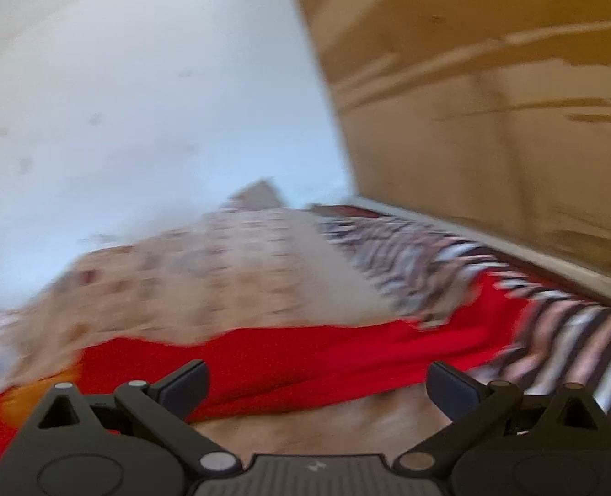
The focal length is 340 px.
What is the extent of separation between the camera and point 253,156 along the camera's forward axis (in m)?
1.392

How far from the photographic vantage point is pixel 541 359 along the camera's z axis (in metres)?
0.241

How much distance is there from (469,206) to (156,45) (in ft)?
4.525

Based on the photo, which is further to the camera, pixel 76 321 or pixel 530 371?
pixel 76 321

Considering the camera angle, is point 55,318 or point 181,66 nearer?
point 55,318

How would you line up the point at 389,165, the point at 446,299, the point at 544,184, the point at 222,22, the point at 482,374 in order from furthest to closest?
1. the point at 222,22
2. the point at 389,165
3. the point at 544,184
4. the point at 446,299
5. the point at 482,374

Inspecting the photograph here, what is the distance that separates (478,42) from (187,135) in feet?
3.800

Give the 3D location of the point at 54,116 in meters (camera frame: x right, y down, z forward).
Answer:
(-1.134, -0.627, 1.136)

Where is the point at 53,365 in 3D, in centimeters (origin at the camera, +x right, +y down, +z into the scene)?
(-43.6, 18.6, 43.5)

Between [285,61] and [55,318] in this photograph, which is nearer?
[55,318]

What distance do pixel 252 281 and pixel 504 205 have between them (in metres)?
0.520

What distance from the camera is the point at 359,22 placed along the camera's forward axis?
0.854 m

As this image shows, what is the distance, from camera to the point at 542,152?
1.508ft

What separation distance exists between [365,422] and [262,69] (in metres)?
1.425

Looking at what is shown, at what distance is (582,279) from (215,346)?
0.560 m

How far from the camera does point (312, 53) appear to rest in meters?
1.321

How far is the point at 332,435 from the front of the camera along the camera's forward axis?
231mm

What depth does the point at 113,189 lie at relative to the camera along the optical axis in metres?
1.289

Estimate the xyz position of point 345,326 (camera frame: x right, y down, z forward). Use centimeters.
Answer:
(4.5, 8.8, 37.3)

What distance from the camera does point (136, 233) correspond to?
1354 mm

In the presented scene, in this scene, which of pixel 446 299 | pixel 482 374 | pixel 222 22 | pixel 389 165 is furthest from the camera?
pixel 222 22

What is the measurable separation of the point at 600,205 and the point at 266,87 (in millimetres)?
1298

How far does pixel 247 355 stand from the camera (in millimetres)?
353
